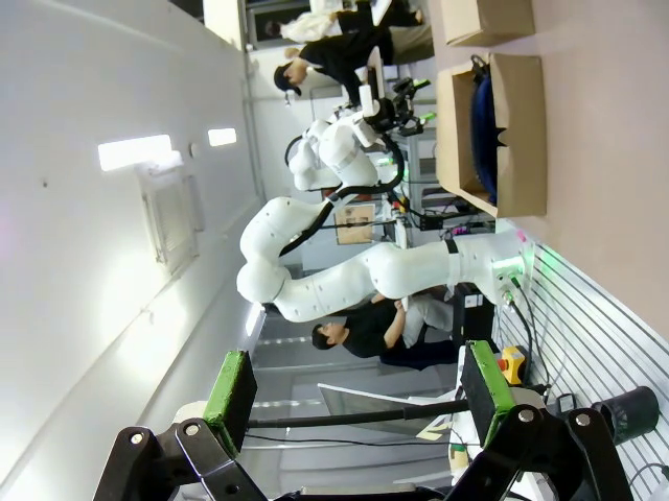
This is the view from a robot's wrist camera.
Of the spot at pixel (591, 390) and the spot at pixel (134, 408), the one nearer the lens is the spot at pixel (591, 390).
Along the camera's viewing axis, the spot at pixel (52, 86) is 5ft out.
The spot at pixel (207, 94) is at a depth of 13ft.
The distance from the spot at pixel (598, 175) to the spot at pixel (134, 408) is 9ft.
Ranking the spot at pixel (445, 331) and the spot at pixel (598, 175) by depth, the farther comes out as the spot at pixel (445, 331).
The camera sees the spot at pixel (55, 330) at a depth of 5ft.
